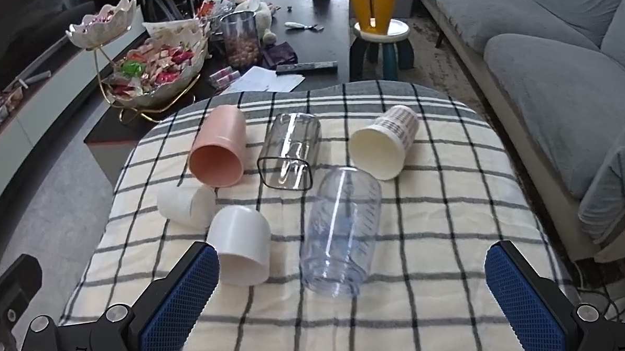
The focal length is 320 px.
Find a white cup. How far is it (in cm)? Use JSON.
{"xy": [240, 232], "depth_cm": 28.5}
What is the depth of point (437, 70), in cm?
160.8
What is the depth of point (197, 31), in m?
0.765
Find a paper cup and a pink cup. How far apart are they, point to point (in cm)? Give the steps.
Paper cup: pixel (377, 147), depth ≈ 38.6 cm
Pink cup: pixel (217, 154), depth ≈ 39.8 cm
Difference in the image plane ≈ 20.7 cm
Depth difference = 39.8 − 38.6 = 1.2 cm
Straight-line distance = √(difference in the image plane² + depth difference²) = √(20.7² + 1.2²) = 20.7 cm
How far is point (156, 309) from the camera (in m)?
0.066
